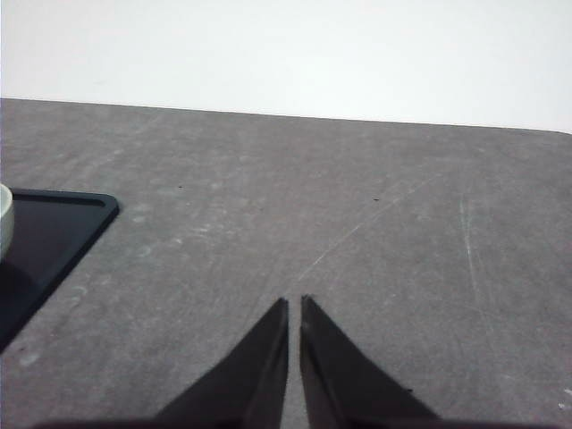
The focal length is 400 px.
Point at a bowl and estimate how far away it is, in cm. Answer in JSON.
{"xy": [4, 223], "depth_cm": 28.7}
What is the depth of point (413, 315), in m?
0.306
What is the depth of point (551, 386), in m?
0.257
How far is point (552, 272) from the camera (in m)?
0.360
